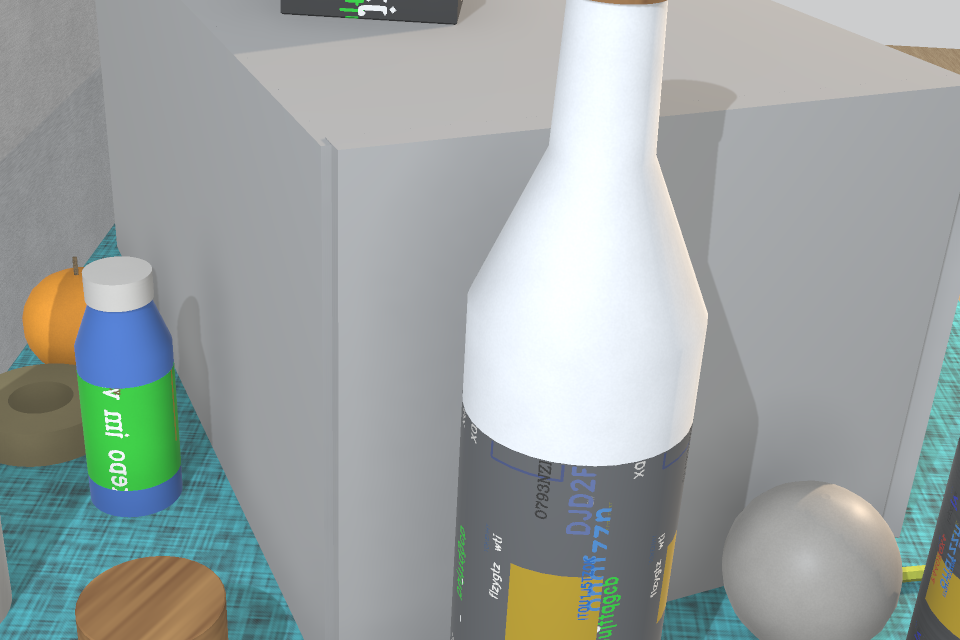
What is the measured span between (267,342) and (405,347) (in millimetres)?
88

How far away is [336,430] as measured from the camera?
1.471 feet

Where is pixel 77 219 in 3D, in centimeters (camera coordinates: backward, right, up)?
(-153.6, -48.7, 12.2)

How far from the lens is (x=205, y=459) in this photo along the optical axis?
64.2cm

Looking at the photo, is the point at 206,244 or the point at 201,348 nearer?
the point at 206,244

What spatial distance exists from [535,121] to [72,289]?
348 millimetres

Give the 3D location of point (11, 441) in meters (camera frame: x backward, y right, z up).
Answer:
(-0.622, -0.229, -0.059)

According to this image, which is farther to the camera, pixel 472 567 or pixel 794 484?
pixel 794 484

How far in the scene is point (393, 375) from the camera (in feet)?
1.462

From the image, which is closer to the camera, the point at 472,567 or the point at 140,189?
the point at 472,567

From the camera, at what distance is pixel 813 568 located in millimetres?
494

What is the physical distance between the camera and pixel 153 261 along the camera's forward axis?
73.4 cm

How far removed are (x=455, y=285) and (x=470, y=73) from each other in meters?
0.092

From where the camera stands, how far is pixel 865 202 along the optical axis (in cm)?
50.4

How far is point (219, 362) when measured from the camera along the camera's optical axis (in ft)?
1.978

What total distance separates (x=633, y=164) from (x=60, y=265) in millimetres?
1240

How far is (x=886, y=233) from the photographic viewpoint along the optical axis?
51.7cm

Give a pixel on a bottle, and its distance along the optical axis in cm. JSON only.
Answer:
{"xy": [127, 391], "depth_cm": 56.6}
